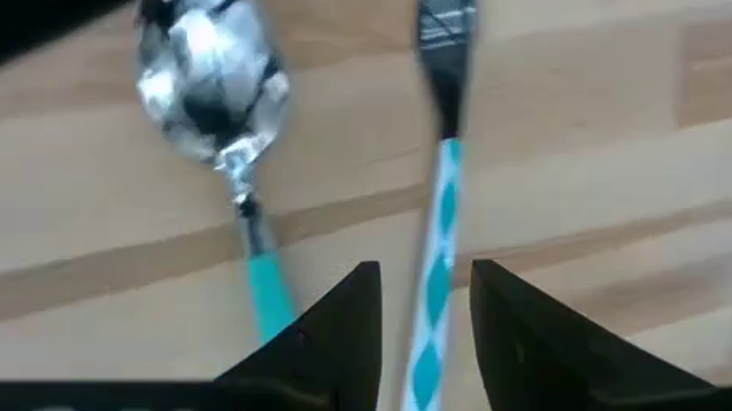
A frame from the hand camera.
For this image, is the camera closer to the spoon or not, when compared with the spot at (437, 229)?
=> yes
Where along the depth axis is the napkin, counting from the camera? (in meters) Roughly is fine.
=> no napkin visible
